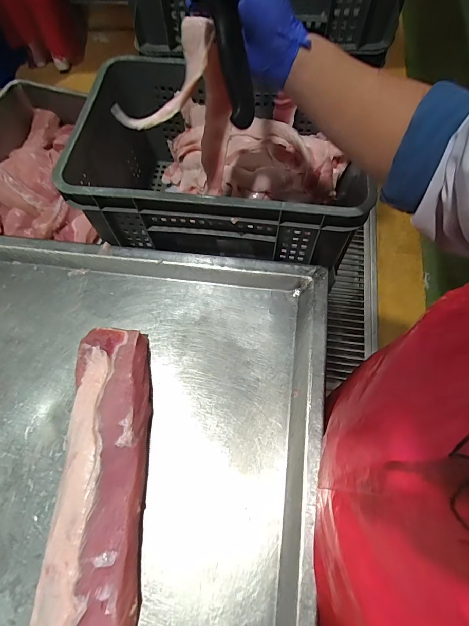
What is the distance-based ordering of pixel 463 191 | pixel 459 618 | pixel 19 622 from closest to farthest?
1. pixel 459 618
2. pixel 463 191
3. pixel 19 622

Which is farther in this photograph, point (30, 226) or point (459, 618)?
point (30, 226)

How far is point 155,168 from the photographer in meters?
0.88

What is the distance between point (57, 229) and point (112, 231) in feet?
1.81

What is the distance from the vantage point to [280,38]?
352 mm

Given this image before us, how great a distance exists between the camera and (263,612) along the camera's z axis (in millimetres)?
460

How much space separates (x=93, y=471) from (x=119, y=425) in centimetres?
6.8

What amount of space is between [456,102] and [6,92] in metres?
1.37

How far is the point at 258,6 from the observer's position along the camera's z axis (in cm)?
33.3

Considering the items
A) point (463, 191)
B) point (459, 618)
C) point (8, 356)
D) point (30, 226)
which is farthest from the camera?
point (30, 226)

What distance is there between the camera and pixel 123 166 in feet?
2.61

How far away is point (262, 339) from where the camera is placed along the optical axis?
60.7 cm

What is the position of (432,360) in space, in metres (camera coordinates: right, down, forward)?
(0.157, 0.038, 0.273)

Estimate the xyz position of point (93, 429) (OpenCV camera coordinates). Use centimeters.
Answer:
(-20.8, 17.2, 50.4)

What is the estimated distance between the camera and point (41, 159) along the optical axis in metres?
1.11

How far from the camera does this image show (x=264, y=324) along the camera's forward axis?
617 mm

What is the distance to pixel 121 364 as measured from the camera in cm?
55.4

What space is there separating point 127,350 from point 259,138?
1.626 feet

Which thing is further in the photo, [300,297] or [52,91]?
[52,91]

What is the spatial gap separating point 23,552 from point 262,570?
0.35m

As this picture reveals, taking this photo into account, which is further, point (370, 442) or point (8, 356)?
point (8, 356)

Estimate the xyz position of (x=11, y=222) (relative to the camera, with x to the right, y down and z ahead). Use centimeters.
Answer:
(-71.0, -28.5, 108.7)

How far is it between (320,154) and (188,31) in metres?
0.31
